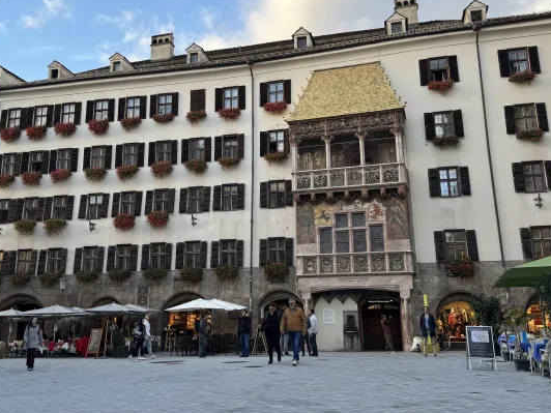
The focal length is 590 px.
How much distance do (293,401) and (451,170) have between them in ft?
77.4

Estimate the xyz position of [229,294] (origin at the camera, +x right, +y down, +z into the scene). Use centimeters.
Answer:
(-263, 495, 3371)

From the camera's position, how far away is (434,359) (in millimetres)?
23855

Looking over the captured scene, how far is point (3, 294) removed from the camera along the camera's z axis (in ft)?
120

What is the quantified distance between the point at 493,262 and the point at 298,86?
1486 centimetres

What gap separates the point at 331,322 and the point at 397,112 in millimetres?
11859

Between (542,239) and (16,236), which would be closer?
(542,239)

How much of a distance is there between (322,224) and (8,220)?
20.6 m

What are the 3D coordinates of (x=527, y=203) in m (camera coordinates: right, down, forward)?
(12.91, -0.20, 31.26)

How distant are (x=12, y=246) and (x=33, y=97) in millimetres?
10541

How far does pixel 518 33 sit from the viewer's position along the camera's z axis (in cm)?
3303

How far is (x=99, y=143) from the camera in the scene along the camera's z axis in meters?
38.3

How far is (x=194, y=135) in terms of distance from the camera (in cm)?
3676

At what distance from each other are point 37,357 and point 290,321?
17.1 metres

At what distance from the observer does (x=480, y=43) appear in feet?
110

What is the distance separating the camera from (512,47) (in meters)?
33.0

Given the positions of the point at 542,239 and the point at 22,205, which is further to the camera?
the point at 22,205

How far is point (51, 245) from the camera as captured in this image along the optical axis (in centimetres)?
3700

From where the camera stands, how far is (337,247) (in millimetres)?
32680

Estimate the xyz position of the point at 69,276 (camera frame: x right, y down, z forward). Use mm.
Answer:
(-12697, 4338, 36194)

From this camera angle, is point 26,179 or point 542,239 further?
point 26,179
